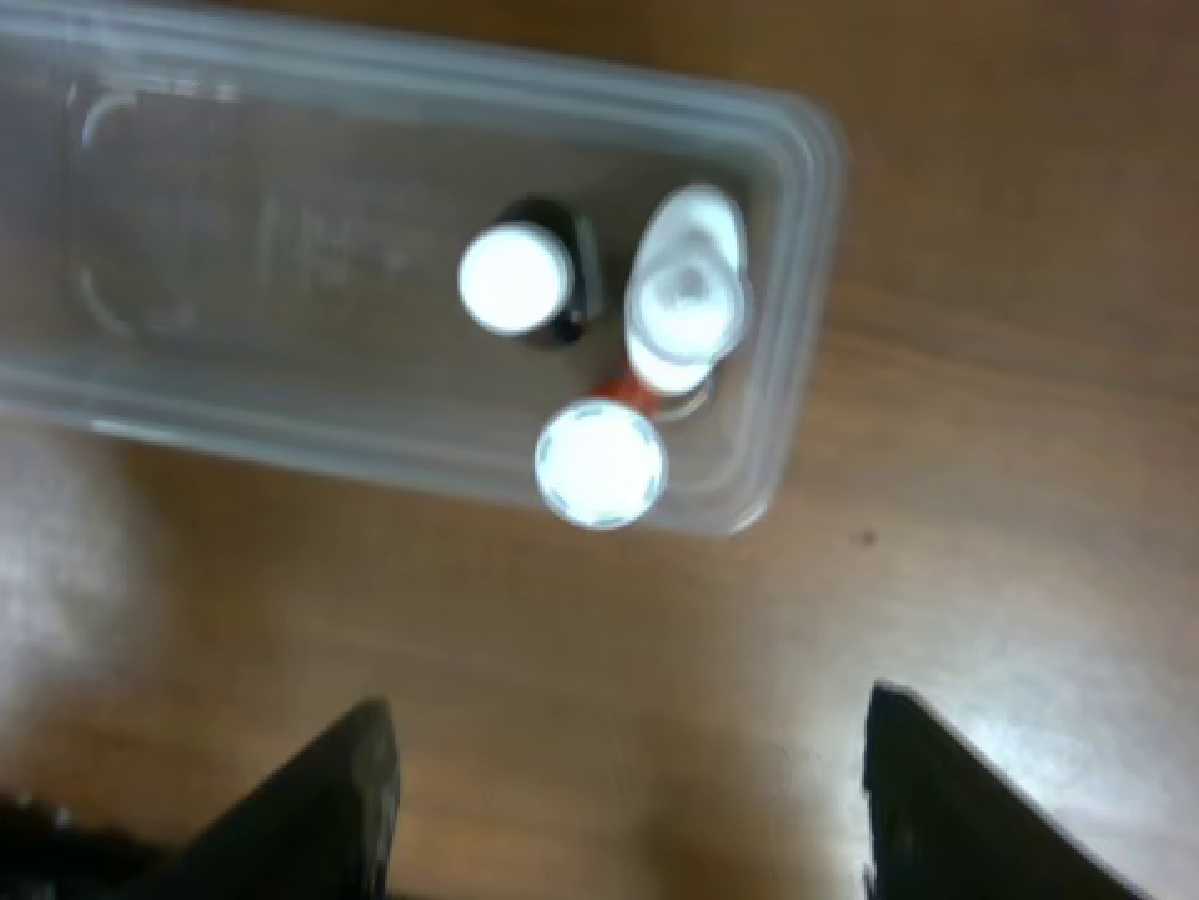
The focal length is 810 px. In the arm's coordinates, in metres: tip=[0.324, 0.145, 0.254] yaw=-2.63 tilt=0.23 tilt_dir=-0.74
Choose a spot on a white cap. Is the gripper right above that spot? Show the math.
White cap: pixel (598, 448)
Spot straight below the gripper: (637, 482)
Offset right in the picture: about -0.010 m
Offset up in the picture: about 0.008 m
Picture right, in the arm's axes = (cos(yaw), sin(yaw)) = (cos(-2.63), sin(-2.63)) = (-0.872, -0.490)
Picture up, in the arm's axes = (-sin(yaw), cos(yaw)) = (0.490, -0.872)
Move = offset right * picture right + offset up * picture up = -0.010 * (-0.872, -0.490) + 0.008 * (0.490, -0.872) = (0.013, -0.002) m
Target = tip + move = (0.324, 0.145) + (0.013, -0.002) = (0.337, 0.143) m
Length of the move = sqrt(0.013^2 + (-0.002)^2) = 0.013 m
Lined up (within 0.02 m)? 0.013 < 0.02, so yes
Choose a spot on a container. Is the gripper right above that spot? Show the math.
Container: pixel (183, 191)
Spot straight below the gripper: (637, 482)
Offset right in the picture: about -0.203 m
Offset up in the picture: about 0.089 m
Picture right, in the arm's axes = (cos(yaw), sin(yaw)) = (cos(-2.63), sin(-2.63)) = (-0.872, -0.490)
Picture up, in the arm's axes = (-sin(yaw), cos(yaw)) = (0.490, -0.872)
Move = offset right * picture right + offset up * picture up = -0.203 * (-0.872, -0.490) + 0.089 * (0.490, -0.872) = (0.221, 0.022) m
Target = tip + move = (0.324, 0.145) + (0.221, 0.022) = (0.545, 0.167) m
Length of the move = sqrt(0.221^2 + 0.022^2) = 0.222 m
Lined up (within 0.02 m)? 0.222 >= 0.02, so no
